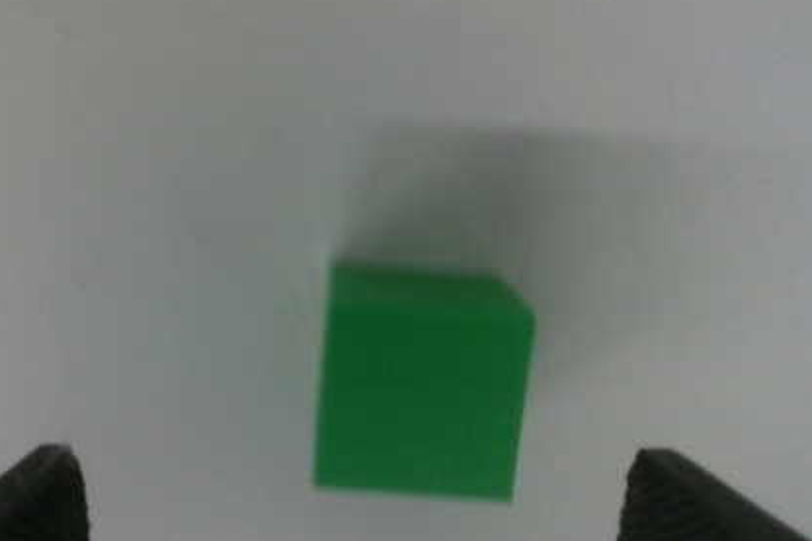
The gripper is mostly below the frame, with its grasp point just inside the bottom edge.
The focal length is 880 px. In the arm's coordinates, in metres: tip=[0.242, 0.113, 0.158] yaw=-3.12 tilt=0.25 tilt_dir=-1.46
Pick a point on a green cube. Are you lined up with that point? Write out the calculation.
Green cube: pixel (424, 381)
Spot straight below the gripper: (338, 388)
Offset right in the picture ≈ 0.019 m
Offset up in the picture ≈ 0.002 m
Picture right, in the arm's axes = (cos(yaw), sin(yaw)) = (cos(-3.12), sin(-3.12)) = (-1.000, -0.022)
Picture up, in the arm's axes = (-sin(yaw), cos(yaw)) = (0.022, -1.000)
Move = offset right · picture right + offset up · picture up = 0.019 · (-1.000, -0.022) + 0.002 · (0.022, -1.000) = (-0.019, -0.002) m
Target = tip + move = (0.242, 0.113) + (-0.019, -0.002) = (0.223, 0.111) m
Distance to move = √((-0.019)² + (-0.002)²) = 0.019 m
Lined up (within 0.02 m)? 0.019 < 0.02, so yes
